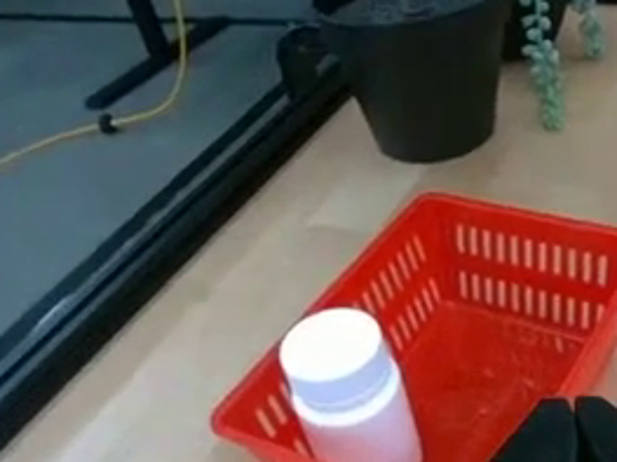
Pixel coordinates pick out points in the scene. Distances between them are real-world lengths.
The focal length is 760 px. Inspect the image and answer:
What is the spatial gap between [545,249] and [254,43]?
283.1cm

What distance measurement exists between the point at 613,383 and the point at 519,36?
1.084 feet

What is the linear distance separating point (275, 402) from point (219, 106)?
2435 mm

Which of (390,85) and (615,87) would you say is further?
(615,87)

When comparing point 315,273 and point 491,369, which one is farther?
point 315,273

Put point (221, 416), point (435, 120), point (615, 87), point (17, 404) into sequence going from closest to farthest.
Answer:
point (221, 416) < point (17, 404) < point (435, 120) < point (615, 87)

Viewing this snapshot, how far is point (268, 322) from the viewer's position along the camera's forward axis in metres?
0.40

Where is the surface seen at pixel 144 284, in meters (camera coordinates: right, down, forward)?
(-0.085, 0.030, 0.436)

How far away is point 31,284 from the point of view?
6.745ft

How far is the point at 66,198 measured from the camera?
239.2cm

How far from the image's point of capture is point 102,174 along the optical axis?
8.048 feet

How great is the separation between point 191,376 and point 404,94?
0.20 meters

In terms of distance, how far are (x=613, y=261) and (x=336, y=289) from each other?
11.5 centimetres

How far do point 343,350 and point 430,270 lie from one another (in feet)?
0.36

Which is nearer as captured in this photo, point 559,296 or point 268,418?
point 268,418

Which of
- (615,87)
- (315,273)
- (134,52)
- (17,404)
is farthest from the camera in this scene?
(134,52)

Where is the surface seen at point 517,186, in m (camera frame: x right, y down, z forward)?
(0.124, -0.027, 0.441)

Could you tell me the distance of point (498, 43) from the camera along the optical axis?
18.10 inches

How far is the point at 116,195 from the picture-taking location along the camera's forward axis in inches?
91.55

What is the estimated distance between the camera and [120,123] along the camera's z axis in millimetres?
2724

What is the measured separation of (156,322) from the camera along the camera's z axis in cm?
41.9

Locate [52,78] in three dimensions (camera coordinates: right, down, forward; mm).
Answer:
(-926, -561, 3191)

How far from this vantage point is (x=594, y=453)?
0.08 meters
